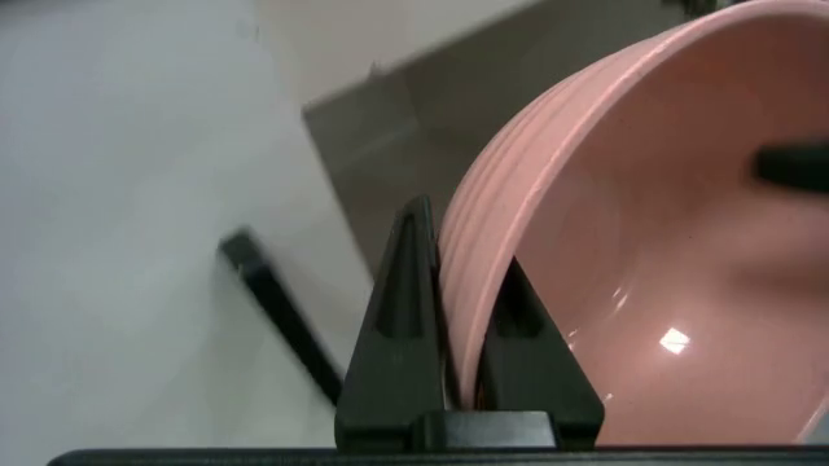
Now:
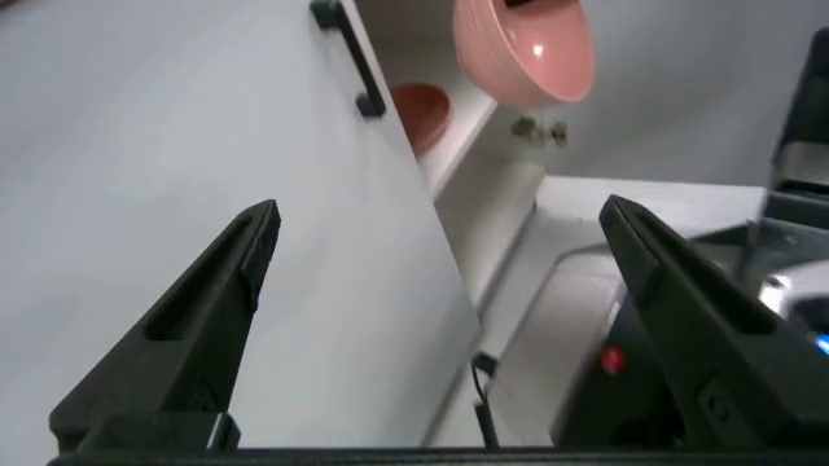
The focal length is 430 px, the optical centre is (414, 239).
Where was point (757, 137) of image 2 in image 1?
out of view
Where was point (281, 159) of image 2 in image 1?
out of view
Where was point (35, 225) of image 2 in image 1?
out of view
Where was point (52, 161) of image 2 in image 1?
out of view
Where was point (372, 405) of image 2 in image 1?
out of view
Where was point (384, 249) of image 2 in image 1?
out of view
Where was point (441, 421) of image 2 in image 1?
out of view
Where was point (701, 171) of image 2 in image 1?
out of view
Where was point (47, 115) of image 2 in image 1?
out of view
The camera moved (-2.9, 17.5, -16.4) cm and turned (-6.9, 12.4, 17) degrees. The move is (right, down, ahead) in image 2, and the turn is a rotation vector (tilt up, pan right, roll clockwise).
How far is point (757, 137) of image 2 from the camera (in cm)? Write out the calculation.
Same point in image 1: out of view, so can't triangulate
Depth by eye ≈ 68.3 cm
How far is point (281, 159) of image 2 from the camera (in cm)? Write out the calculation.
Same point in image 1: out of view, so can't triangulate
Depth by eye ≈ 31.3 cm
